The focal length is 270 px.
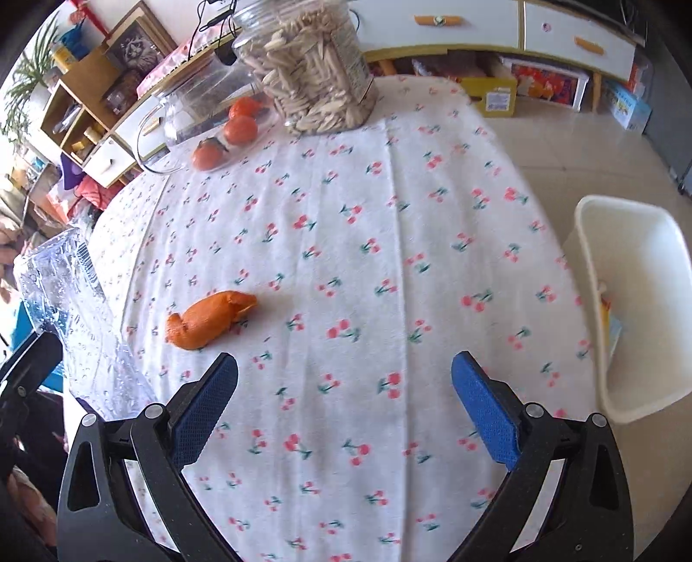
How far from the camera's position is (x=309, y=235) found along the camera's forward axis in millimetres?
187

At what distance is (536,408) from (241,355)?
170 mm

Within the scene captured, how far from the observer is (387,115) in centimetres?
21.3

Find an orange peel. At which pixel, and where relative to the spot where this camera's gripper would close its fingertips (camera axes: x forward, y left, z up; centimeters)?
[208,320], offset (3.4, 9.5, 1.0)

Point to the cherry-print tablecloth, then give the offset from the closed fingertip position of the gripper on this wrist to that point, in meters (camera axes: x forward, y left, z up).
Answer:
(389, 260), offset (0.033, -0.026, 0.050)

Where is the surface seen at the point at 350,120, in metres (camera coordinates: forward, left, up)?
(0.210, -0.004, 0.146)

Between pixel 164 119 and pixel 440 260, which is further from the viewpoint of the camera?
pixel 164 119

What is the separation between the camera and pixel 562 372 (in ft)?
0.358

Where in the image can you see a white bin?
[636,303]

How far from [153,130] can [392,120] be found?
38.76 inches

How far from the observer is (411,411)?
0.413ft

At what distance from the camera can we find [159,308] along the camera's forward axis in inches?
8.44

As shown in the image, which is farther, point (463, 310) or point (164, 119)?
point (164, 119)

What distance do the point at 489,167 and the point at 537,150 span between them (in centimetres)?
57.8

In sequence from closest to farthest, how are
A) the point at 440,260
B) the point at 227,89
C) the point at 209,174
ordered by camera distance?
1. the point at 440,260
2. the point at 227,89
3. the point at 209,174

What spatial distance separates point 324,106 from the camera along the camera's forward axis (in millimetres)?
201

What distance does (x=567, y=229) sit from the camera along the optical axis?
421 millimetres

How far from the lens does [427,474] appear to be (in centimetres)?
10.9

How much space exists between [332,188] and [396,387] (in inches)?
5.84

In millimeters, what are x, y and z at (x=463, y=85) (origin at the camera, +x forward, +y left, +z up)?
(508, -308, 516)
